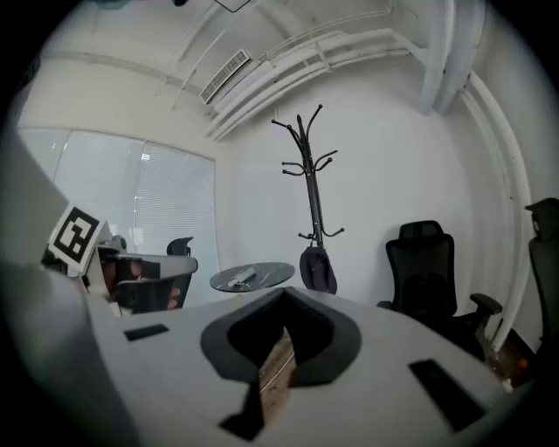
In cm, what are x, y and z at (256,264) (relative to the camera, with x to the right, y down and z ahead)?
(-32.0, 52.4, 156.6)

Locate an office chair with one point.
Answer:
[427,279]

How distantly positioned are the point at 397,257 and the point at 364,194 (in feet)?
1.935

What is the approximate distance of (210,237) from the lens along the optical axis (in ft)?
5.851

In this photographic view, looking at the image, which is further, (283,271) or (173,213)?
(173,213)

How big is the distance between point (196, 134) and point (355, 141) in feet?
7.527

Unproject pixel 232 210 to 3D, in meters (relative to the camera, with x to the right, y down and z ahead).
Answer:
(-0.798, -0.175, 2.041)

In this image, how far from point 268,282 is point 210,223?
1.359 meters

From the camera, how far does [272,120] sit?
63.9 centimetres

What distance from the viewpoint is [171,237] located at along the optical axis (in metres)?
1.396

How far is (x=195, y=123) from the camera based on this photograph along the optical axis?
5.474ft

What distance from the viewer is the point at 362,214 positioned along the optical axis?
105.2cm

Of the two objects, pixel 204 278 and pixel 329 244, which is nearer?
pixel 329 244

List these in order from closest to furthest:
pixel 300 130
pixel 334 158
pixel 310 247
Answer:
pixel 310 247
pixel 300 130
pixel 334 158

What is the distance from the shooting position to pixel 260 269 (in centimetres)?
131.8

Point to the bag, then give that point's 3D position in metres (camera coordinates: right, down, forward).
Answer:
[317,269], at (0.143, 0.194, 0.509)

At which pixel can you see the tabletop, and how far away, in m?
[263, 276], 1.087 m

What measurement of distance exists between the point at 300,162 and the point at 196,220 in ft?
5.150

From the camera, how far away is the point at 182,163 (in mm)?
1547

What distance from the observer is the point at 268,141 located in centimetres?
167.4
